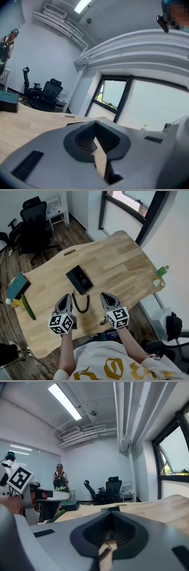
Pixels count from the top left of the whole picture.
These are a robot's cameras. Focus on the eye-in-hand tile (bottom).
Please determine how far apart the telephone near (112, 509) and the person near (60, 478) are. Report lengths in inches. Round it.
About 54in.
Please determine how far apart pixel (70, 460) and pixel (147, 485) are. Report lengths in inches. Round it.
About 121in.
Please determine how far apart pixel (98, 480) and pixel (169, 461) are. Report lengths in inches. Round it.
About 89in.
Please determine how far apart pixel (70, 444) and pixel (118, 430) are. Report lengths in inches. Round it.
About 87in.
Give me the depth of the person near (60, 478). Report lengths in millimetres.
1399mm.
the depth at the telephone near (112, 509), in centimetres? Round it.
Approximately 34cm.
